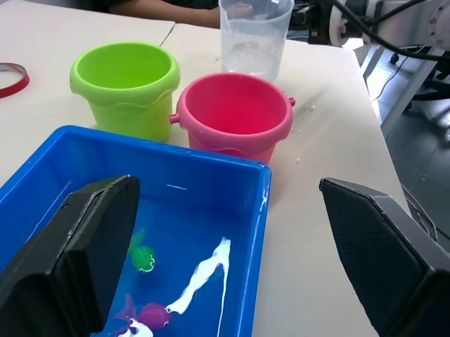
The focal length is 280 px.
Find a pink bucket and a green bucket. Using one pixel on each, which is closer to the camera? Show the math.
Pink bucket: at (233, 114), depth ≈ 31.5 cm
Green bucket: at (136, 103), depth ≈ 26.9 cm
Depths: 26.9 < 31.5
Closer: green bucket
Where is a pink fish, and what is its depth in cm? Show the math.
Location: (153, 315)
Edge pixels: (115, 315), (165, 308)
Size in pixels = √((165 − 115)² + (315 − 308)²) = 50 px
Actual size ≈ 3.5 cm
Depth = focal length × actual size / size in pixels = 280 × 3.5 / 50 = 19.6 cm
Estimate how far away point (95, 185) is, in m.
0.08
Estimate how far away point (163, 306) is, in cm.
20.1
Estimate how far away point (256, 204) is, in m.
0.20
